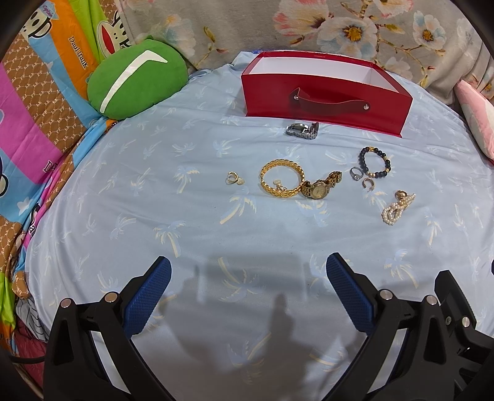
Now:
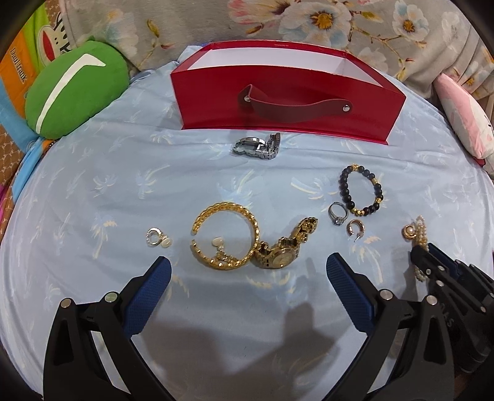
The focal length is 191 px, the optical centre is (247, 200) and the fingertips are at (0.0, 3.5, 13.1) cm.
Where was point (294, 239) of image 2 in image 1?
[326, 180]
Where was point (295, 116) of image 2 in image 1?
[328, 111]
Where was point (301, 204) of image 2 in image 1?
[331, 166]
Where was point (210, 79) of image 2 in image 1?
[270, 82]
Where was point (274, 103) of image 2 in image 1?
[314, 101]
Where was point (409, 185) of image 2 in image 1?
[415, 166]
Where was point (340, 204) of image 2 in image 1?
[358, 169]
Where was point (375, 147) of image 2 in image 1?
[389, 137]
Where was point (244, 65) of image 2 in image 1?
[295, 74]
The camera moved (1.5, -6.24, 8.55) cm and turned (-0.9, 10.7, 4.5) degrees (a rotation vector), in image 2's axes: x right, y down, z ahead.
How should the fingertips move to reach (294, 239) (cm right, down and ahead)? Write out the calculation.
Match in image 1: (326, 180)
Lens distortion: small
Corrected for the turn = (326, 180) rotated by (0.9, -10.7, -4.5) degrees = (285, 174)
Shift in y = 174 - 239 = -65 px
Pixels from centre = 174 - 200 = -26 px
Depth = (focal length × move down - pixels from centre × move ahead) / shift = (191 × (-6.24) - (-26) × 8.55) / (-65) = (-1191.84 - (-222.3)) / (-65) = -969.54 / (-65) = 14.9 cm
Right of the camera ≈ 3.8 cm
Down from the camera ≈ 3.2 cm
Offset = (right, down, depth) - fingertips = (3.8, 3.2, 14.9) - (0.0, 3.5, 13.1) = (3.8, -0.3, 1.8) cm
Would closing now pinch that exact spot? no
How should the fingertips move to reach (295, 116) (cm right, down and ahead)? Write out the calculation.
Match in image 1: (328, 111)
Lens distortion: too large to triangulate
Depth by eye ≈ 19.4 cm
Right of the camera ≈ 5.3 cm
Down from the camera ≈ -9.4 cm
Offset = (right, down, depth) - fingertips = (5.3, -9.4, 19.4) - (0.0, 3.5, 13.1) = (5.3, -12.9, 6.3) cm
Would closing now pinch that exact spot? no
